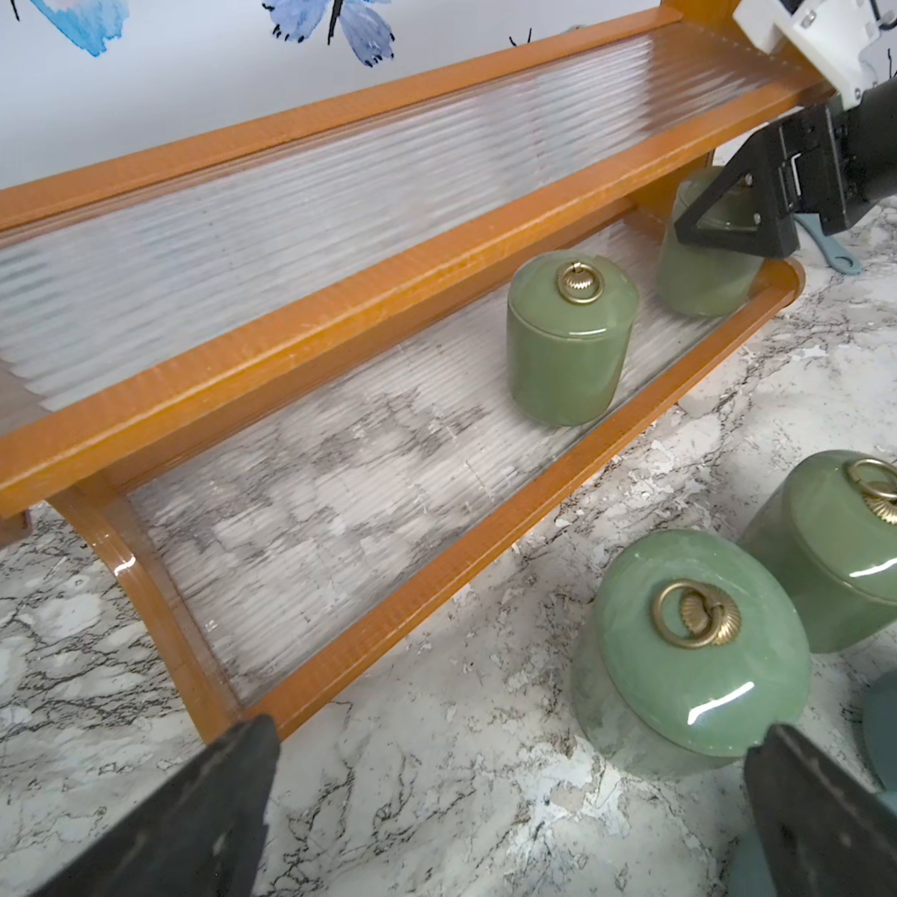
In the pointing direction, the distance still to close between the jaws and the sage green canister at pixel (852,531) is 121mm.
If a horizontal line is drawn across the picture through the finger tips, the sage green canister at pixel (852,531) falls above it.
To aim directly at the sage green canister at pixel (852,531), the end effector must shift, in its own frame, down.
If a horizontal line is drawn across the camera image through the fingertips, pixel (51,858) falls below it.
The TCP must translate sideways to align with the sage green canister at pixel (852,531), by 151mm to the right.
